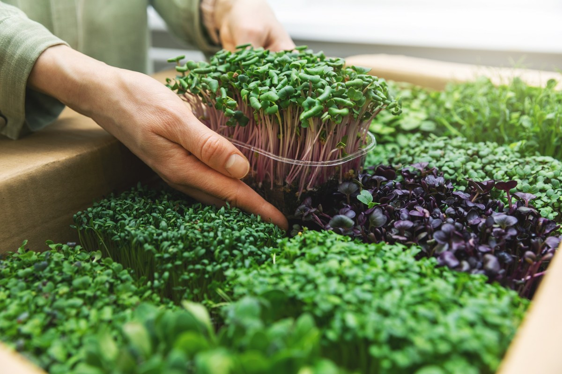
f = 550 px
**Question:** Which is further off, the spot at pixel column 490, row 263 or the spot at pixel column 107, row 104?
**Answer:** the spot at pixel column 107, row 104

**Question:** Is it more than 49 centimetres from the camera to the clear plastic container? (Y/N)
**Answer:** N

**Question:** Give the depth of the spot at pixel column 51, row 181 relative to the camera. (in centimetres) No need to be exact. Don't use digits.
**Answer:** thirty-seven centimetres

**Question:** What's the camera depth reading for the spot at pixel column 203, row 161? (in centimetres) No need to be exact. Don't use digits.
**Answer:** thirty-seven centimetres

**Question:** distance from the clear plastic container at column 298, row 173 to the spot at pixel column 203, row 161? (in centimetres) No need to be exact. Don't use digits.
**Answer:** seven centimetres

